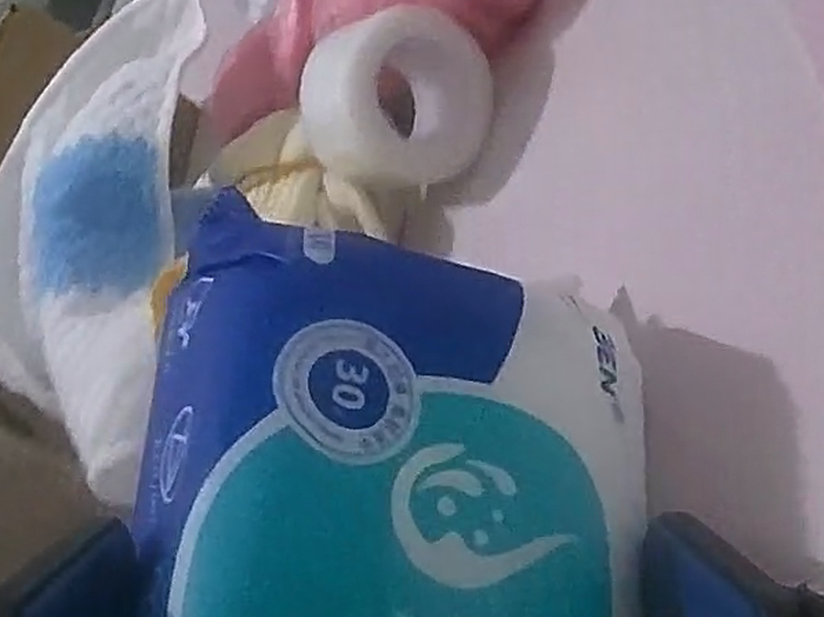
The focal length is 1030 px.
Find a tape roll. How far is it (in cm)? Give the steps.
Position in the image: (416, 46)
Endpoints: (300, 97), (493, 97)
Span in the image = 493 - 300 = 193 px
Real span ≈ 4.9 cm
Distance = focal length · real span / span in the image = 1030 · 4.9 / 193 = 26.2 cm
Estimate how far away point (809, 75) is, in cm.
18.1
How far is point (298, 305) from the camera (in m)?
0.129
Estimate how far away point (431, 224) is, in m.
0.272
